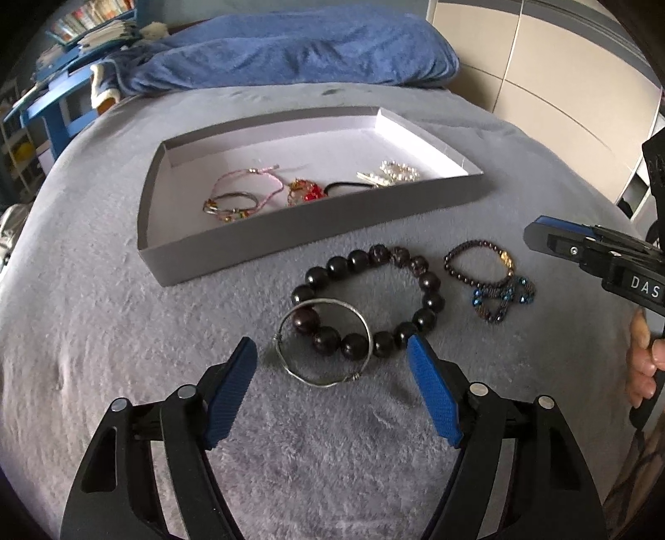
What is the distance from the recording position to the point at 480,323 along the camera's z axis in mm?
144

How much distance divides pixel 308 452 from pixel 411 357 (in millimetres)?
65

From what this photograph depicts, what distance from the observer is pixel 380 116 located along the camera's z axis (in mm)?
306

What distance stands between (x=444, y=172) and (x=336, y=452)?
0.277m

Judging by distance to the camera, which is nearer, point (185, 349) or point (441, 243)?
point (185, 349)

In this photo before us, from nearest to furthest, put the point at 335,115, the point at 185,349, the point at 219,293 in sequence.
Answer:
1. the point at 185,349
2. the point at 219,293
3. the point at 335,115

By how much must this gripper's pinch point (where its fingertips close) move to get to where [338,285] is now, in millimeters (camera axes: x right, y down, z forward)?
(4, -28, 24)

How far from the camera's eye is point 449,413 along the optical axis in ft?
0.218

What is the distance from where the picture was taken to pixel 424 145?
0.264 meters

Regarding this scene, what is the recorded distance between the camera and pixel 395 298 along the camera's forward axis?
152 millimetres

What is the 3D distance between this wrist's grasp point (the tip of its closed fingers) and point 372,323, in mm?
26

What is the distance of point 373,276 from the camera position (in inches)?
6.34

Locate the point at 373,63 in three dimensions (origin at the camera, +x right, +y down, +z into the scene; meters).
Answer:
(0.145, -0.753, 0.676)

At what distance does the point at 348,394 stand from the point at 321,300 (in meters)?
0.051

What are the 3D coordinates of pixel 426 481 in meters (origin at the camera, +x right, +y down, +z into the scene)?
(0.044, 0.098, 0.085)

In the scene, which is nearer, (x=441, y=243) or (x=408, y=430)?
(x=408, y=430)

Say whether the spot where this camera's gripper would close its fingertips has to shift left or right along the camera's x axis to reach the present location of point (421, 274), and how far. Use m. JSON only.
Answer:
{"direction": "right", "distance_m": 0.057}

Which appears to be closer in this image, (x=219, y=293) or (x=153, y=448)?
(x=153, y=448)

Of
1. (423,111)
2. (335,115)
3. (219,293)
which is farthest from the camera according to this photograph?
(423,111)

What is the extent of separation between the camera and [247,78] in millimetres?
614

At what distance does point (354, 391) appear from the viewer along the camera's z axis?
0.380 feet

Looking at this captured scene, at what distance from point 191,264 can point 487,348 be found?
7.33 inches

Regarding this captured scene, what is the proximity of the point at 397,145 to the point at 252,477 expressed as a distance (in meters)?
0.352

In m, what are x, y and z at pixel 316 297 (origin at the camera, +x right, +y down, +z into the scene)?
(-0.009, 0.013, 0.148)

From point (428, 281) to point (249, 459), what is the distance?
0.140 m

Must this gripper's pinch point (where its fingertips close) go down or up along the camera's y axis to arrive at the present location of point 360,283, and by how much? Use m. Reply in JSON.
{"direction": "up", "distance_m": 0.029}

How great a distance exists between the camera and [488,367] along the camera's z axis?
0.124 m
